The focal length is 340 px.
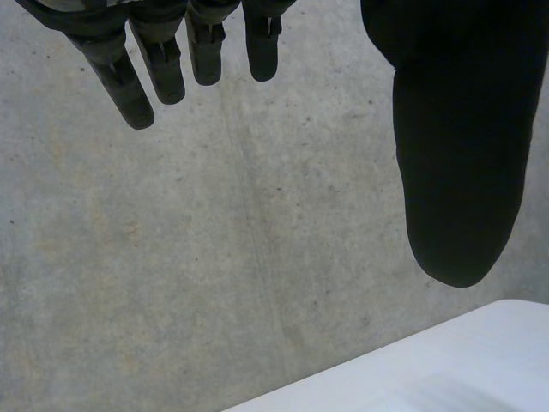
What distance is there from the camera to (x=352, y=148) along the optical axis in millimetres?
832

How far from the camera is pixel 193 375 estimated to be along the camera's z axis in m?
0.686

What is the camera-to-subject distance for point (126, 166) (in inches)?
26.79

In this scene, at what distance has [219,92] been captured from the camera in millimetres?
747

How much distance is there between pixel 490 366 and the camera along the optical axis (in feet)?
2.053

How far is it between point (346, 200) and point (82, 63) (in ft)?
2.096

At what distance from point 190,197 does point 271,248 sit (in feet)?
0.686

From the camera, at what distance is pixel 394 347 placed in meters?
0.798

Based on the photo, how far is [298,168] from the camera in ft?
2.581

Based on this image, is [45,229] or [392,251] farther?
[392,251]

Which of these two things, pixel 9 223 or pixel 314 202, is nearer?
pixel 9 223

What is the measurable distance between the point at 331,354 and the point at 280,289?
0.196 m

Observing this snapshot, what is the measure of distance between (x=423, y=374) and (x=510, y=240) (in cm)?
54.2

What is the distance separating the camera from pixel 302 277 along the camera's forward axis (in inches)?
30.29

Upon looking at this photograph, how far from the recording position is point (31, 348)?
611 millimetres

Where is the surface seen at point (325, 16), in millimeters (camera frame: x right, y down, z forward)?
(126, -482, 839)

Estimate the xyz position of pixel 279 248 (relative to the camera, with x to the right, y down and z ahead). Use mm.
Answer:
(9, 89, 759)

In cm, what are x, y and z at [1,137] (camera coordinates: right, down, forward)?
(-51.1, -13.3, 62.2)

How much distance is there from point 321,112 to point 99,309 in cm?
64.5

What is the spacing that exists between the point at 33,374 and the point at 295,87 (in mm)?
792

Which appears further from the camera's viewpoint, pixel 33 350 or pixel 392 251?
pixel 392 251
